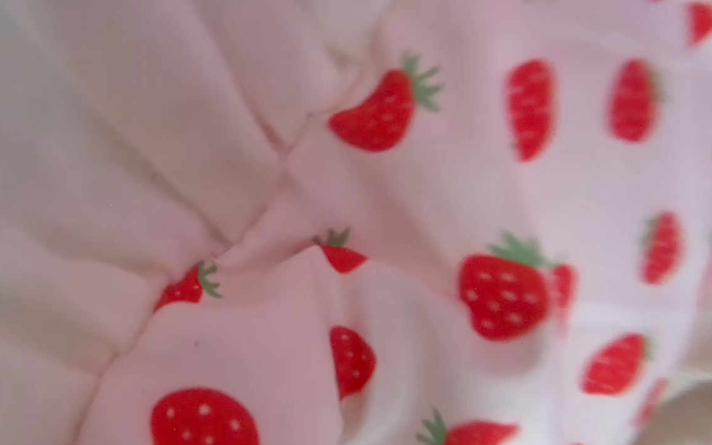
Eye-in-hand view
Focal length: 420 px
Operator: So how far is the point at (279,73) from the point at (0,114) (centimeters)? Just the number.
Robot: 5.2
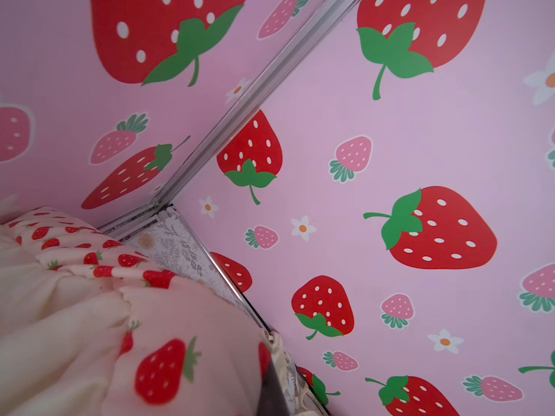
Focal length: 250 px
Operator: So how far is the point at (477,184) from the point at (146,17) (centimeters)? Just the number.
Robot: 53.7
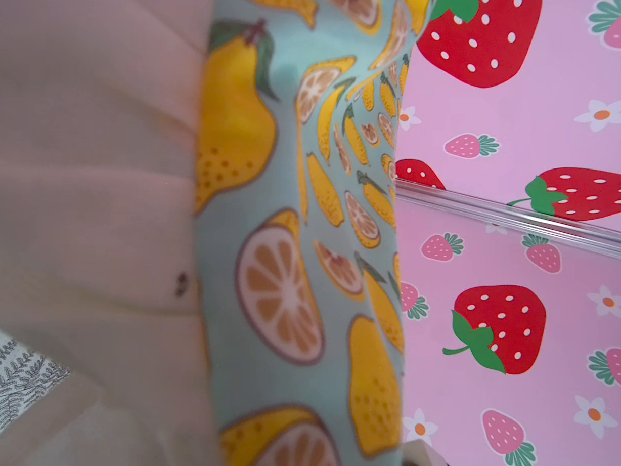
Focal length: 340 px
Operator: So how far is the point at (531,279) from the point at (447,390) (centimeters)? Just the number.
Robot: 29.1
